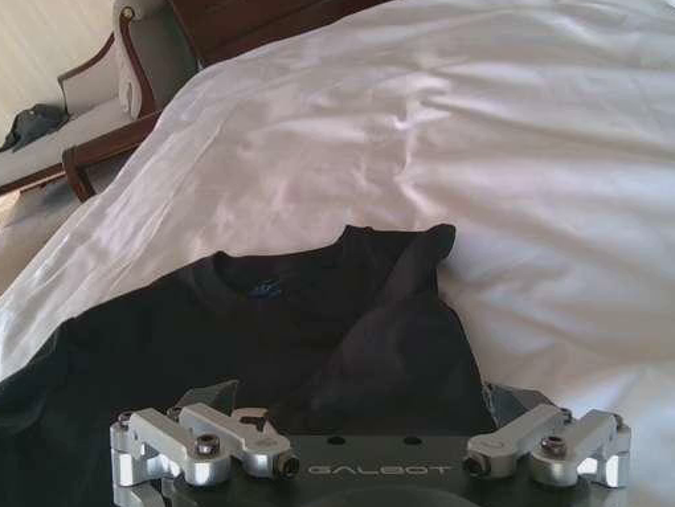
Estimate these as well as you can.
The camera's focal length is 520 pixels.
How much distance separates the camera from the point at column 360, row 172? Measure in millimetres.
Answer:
652 mm.
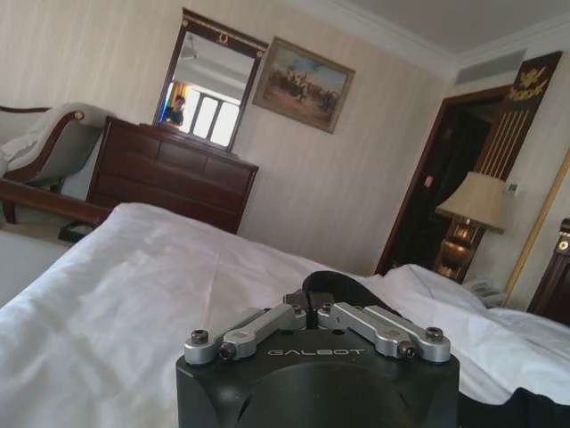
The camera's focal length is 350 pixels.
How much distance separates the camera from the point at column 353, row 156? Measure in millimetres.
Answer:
3428 mm.
